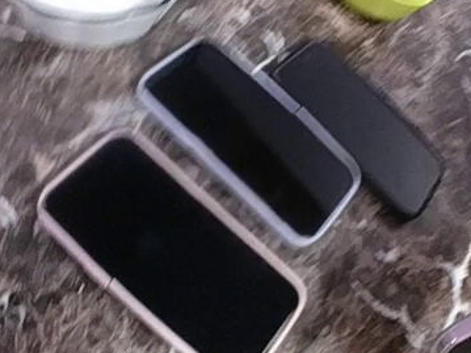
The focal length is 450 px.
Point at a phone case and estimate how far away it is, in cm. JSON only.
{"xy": [102, 278], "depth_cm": 21.9}
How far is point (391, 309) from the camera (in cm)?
27.7
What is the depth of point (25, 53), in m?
0.276
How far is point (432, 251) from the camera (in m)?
0.309
